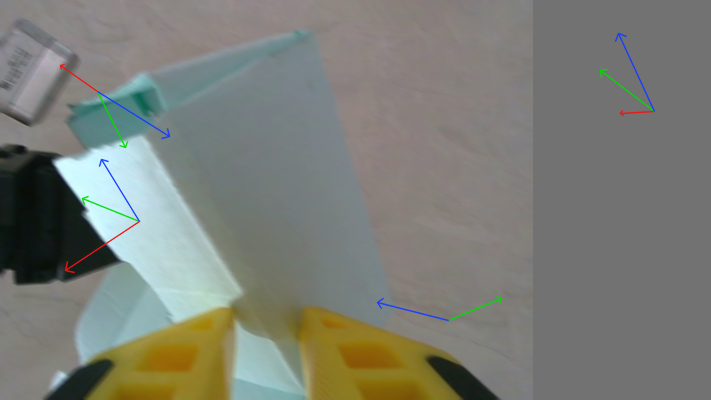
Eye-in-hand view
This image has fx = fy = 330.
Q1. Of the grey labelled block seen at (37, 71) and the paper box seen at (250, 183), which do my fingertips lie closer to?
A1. paper box

